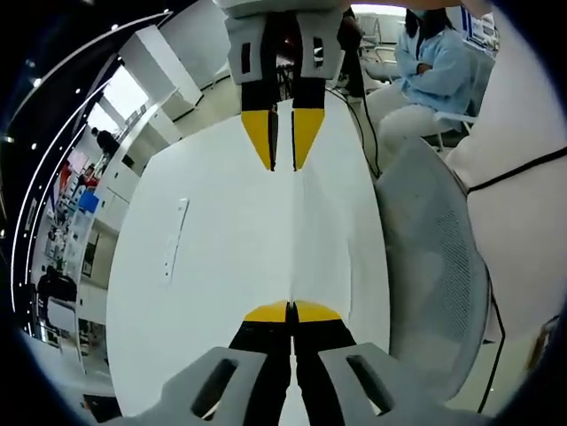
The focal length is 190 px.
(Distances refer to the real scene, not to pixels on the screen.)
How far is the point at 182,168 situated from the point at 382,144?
98.2 cm

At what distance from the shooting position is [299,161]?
13.7 centimetres

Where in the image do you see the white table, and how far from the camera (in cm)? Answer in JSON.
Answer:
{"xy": [213, 266], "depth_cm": 43.9}

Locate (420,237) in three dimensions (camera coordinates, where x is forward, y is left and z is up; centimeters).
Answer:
(27.8, -24.2, -4.5)

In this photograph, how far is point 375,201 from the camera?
38.6cm

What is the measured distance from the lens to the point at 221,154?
64.5cm

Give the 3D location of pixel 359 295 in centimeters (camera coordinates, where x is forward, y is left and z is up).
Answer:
(31.2, -13.5, -15.8)

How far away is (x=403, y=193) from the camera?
1.045ft

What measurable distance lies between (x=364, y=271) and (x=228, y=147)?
61.2 centimetres

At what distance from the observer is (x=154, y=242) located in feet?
1.842

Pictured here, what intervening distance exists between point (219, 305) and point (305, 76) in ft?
1.506

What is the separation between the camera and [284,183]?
487mm

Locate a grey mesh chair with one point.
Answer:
[434,284]

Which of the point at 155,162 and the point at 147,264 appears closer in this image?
the point at 147,264

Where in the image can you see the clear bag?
(322, 232)

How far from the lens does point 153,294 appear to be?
461 mm

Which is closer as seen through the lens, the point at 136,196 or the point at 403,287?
the point at 403,287

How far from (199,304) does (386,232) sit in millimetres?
483

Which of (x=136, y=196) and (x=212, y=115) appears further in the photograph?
(x=212, y=115)

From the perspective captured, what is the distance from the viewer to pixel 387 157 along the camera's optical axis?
2.934ft
